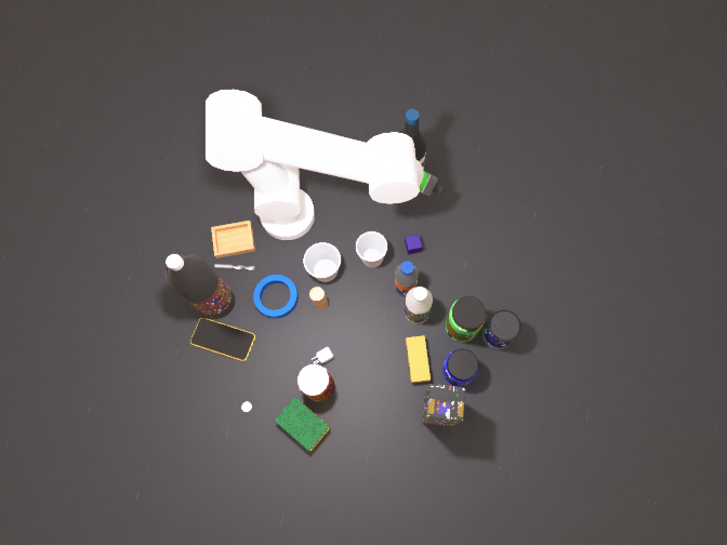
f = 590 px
Which is more close to camera, the spot at pixel [230, 114] or the jar at [460, 367]? Answer in a sentence.
The spot at pixel [230, 114] sits closer.
Say the depth of the sponge at [302, 424]. Tell me briefly.
1.35 metres from the camera.
what's the real distance the jar at [460, 367] to the cup at [322, 262]
Tell me briefly.
roughly 0.44 metres
what depth is the cup at [322, 262] at
Tell me briefly.
Roughly 1.50 metres.
Is the gap between the camera and the spot at pixel [331, 481] smaller than 3 metres?
Yes.
What's the depth to the spot at pixel [142, 470]? Tell me briefly.
Maybe 1.37 metres.
